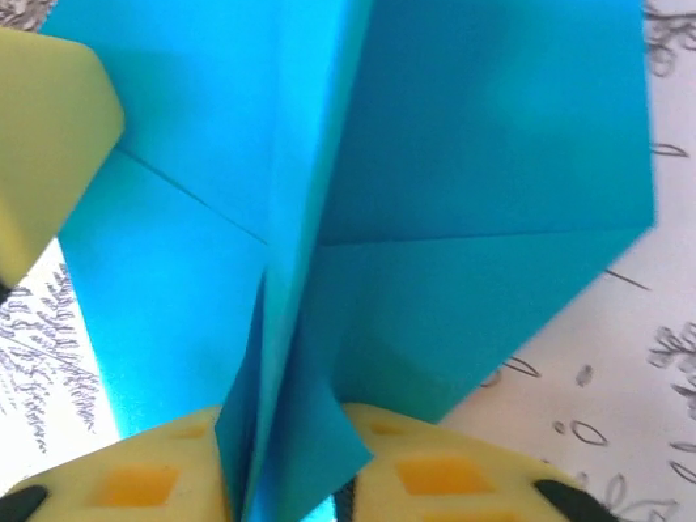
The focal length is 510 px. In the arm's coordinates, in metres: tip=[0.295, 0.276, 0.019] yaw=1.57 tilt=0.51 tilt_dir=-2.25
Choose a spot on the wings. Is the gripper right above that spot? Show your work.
Wings: pixel (474, 115)
Going straight down, the gripper lands at: (287, 425)
Error right in the picture: about 0.031 m
Error up in the picture: about 0.054 m
Picture right, in the arm's axes = (cos(yaw), sin(yaw)) = (cos(1.57), sin(1.57)) = (0.001, 1.000)
Picture up, in the arm's axes = (-sin(yaw), cos(yaw)) = (-1.000, 0.001)
Move = error right * picture right + error up * picture up = 0.031 * (0.001, 1.000) + 0.054 * (-1.000, 0.001) = (-0.054, 0.031) m
Goal = tip + move = (0.295, 0.276) + (-0.054, 0.031) = (0.241, 0.307) m
Distance to move = sqrt((-0.054)^2 + 0.031^2) = 0.062 m
Lined up (within 0.02 m)? 0.062 >= 0.02, so no
